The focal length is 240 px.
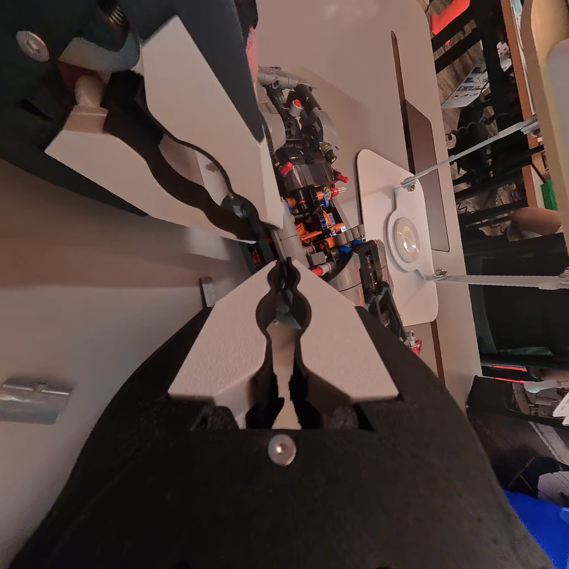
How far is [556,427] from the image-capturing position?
0.307 m

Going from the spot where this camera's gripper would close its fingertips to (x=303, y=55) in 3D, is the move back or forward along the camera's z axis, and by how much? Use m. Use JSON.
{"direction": "forward", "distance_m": 0.106}

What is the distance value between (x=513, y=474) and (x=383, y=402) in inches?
18.76

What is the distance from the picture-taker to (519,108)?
1215 millimetres

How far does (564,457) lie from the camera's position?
302 millimetres

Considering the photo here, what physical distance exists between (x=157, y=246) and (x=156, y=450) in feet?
0.428

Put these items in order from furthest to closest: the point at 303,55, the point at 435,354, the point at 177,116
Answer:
1. the point at 435,354
2. the point at 303,55
3. the point at 177,116

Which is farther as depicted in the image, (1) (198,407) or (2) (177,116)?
(2) (177,116)

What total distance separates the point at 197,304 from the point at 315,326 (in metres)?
0.104

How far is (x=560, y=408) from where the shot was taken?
194 millimetres

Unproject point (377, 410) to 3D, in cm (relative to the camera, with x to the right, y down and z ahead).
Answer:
(2.4, 3.2, 6.1)

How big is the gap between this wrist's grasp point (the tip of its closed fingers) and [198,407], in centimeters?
10.5

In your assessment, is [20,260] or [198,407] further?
[20,260]

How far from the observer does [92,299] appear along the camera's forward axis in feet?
0.427

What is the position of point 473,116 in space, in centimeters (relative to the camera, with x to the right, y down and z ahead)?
(131.0, -116.8, 165.5)

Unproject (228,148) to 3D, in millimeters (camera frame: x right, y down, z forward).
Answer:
(-22, -53, 93)

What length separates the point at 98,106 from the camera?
0.285 ft

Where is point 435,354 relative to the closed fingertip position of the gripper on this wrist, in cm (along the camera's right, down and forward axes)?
(22.0, 11.8, 19.7)

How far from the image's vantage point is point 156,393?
0.064 m

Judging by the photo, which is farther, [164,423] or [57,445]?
[57,445]

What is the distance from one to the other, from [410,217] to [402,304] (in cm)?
13.4

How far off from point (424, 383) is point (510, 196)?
483.0cm

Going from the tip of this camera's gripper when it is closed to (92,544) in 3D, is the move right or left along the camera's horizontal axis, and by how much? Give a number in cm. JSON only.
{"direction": "left", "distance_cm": 3.1}

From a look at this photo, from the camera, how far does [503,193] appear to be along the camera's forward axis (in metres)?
3.335

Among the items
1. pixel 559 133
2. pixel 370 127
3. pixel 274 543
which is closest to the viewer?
pixel 274 543

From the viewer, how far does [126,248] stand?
142mm

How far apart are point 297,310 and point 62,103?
0.349ft
